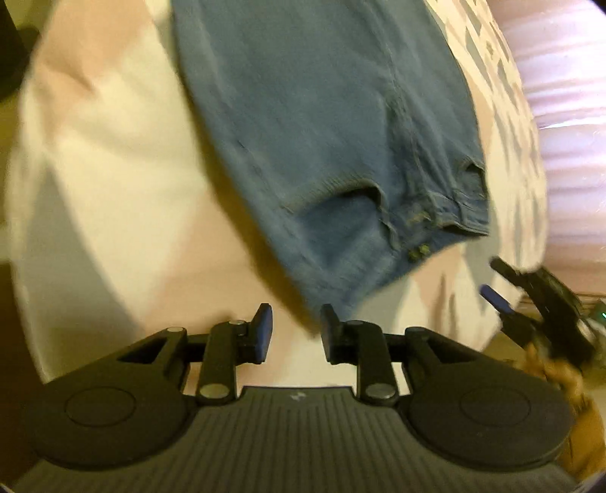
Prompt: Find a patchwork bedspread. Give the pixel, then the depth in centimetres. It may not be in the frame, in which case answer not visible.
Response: (114, 190), 17.3 centimeters

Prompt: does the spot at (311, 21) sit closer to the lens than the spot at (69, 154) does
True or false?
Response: False

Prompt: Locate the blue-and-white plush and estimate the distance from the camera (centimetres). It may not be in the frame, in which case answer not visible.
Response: not visible

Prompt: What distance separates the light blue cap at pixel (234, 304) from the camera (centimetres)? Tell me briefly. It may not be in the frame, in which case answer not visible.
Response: not visible

